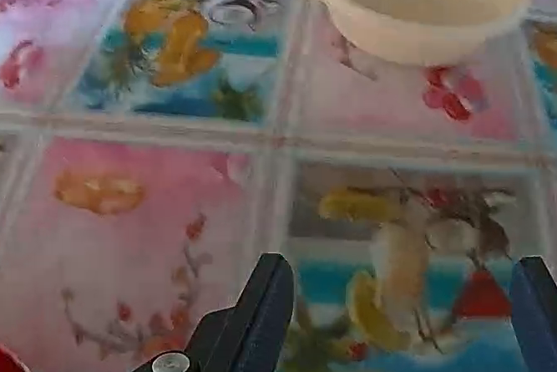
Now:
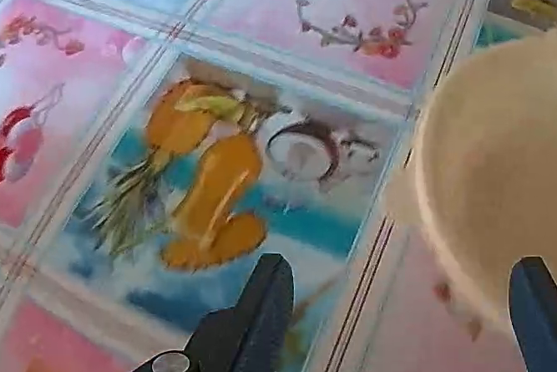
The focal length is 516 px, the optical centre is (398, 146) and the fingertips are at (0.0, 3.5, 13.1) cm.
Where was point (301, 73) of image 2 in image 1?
out of view
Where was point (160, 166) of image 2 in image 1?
[139, 41]
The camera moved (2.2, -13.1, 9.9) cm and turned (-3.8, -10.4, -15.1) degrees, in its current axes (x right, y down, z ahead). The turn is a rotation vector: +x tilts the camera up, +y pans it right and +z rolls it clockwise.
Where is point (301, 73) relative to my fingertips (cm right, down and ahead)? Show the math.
Match in image 1: out of view, so can't triangulate
Estimated depth: about 25.5 cm
Right of the camera = (x - centre x) * depth / focal length = (301 - 398) * 25.5 / 516 = -4.8 cm
Down from the camera = (y - centre y) * depth / focal length = (73 - 146) * 25.5 / 516 = -3.6 cm
From the fingertips = (right, down, depth) - fingertips = (-4.8, -3.6, 25.5) - (0.0, 3.5, 13.1) = (-4.8, -7.1, 12.4) cm
Between the fingers? no
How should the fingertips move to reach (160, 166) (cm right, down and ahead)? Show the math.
Match in image 1: (139, 41)
Lens distortion: too large to triangulate
Estimated depth: about 21.6 cm
Right of the camera: about -10.8 cm
Down from the camera: about 0.9 cm
From the fingertips = (right, down, depth) - fingertips = (-10.8, 0.9, 21.6) - (0.0, 3.5, 13.1) = (-10.8, -2.6, 8.5) cm
Between the fingers? no
